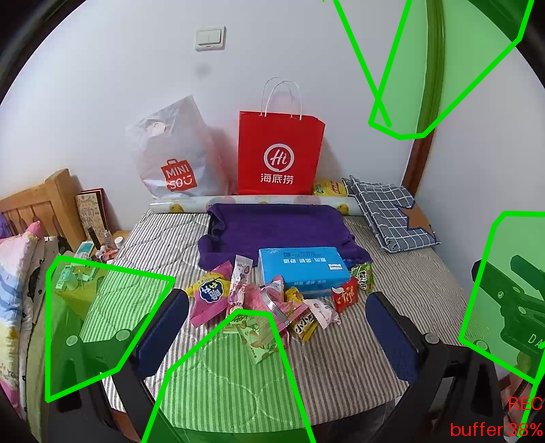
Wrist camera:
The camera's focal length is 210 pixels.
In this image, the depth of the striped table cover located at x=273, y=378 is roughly 24 cm.
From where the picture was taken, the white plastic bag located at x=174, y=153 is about 47 cm away.
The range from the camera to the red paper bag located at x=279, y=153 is 55 cm.
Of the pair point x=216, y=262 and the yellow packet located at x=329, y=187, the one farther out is the yellow packet located at x=329, y=187.
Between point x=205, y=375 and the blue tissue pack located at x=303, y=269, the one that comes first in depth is point x=205, y=375.
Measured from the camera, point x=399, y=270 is 45 cm away.
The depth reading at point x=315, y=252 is 39 cm.
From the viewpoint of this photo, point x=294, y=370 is 25 cm away.
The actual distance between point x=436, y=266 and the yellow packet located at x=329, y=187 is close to 44 cm.
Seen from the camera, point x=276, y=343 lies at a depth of 27 cm.
